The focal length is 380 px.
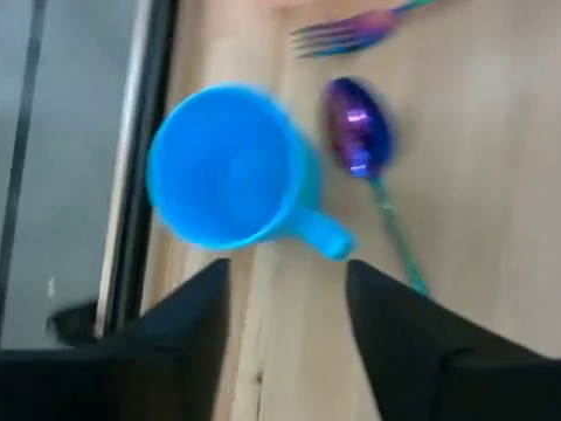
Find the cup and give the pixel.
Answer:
(228,165)

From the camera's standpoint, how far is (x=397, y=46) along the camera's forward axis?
25.6 centimetres

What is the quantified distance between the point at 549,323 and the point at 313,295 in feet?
0.455

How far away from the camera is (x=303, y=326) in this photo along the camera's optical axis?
26.8 cm

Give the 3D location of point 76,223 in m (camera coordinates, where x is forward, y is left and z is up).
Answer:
(1.453, 0.811, -0.053)

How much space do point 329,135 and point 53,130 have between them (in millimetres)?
1596

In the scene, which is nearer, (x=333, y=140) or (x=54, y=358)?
(x=54, y=358)

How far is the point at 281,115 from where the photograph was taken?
0.191m

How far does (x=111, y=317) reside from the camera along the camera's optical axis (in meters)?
0.299

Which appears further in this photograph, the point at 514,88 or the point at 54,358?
the point at 514,88

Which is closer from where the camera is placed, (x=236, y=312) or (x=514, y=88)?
(x=514, y=88)

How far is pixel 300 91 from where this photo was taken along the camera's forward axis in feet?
0.904

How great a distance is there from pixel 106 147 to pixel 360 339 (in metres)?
1.515

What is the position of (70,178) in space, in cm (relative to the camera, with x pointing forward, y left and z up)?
(146.8, 84.3, 12.9)

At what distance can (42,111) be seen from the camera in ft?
4.999

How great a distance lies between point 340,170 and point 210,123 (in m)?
0.098

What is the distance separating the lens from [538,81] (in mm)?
231

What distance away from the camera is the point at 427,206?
0.810 ft
